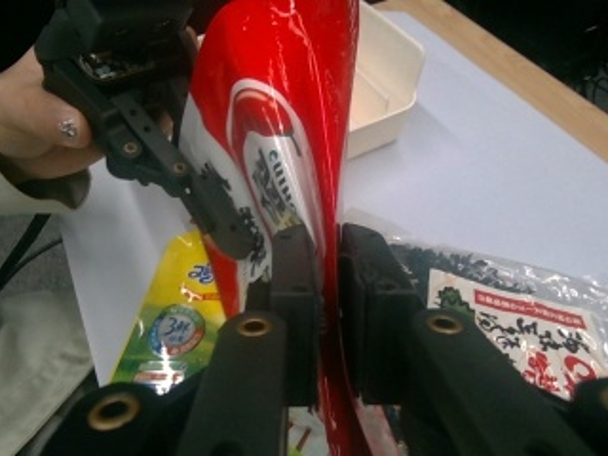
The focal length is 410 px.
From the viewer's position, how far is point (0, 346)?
33.9 centimetres

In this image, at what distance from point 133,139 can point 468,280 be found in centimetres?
25.4

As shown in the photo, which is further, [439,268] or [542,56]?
[542,56]

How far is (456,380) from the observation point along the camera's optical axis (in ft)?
0.185

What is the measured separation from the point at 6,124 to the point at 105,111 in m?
0.077

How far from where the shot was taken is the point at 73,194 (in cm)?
30.2

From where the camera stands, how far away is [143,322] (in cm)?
30.3

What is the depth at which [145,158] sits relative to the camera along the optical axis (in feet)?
0.601

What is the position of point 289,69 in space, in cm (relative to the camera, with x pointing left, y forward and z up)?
(0.4, 11.2, 4.3)

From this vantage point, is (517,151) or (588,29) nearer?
(517,151)

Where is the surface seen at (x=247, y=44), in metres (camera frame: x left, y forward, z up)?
(0.016, 0.115, 0.051)

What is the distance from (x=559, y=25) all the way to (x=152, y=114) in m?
1.711

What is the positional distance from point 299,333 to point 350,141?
12.95 inches

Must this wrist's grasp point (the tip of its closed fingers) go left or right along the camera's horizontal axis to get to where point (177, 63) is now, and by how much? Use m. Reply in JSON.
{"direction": "left", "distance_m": 0.067}

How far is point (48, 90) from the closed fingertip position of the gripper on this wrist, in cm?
16.1

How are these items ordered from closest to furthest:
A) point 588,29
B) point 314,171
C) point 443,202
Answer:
point 314,171, point 443,202, point 588,29

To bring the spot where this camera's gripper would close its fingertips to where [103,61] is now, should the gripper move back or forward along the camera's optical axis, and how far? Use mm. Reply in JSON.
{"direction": "forward", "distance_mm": 70}

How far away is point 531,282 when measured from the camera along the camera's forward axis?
0.324 meters

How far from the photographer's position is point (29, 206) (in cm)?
26.7

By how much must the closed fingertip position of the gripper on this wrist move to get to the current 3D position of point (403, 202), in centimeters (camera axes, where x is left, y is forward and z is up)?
(-8.8, 27.7, 3.0)

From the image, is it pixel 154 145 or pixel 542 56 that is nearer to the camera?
pixel 154 145

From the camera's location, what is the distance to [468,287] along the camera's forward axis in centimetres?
31.2

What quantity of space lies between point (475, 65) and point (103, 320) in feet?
1.651

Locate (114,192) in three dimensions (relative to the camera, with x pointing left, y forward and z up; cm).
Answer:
(18.1, 38.9, 3.4)

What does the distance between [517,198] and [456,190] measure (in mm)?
57

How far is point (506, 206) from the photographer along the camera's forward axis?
391 millimetres

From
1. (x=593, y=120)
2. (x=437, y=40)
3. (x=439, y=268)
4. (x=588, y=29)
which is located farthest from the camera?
(x=588, y=29)
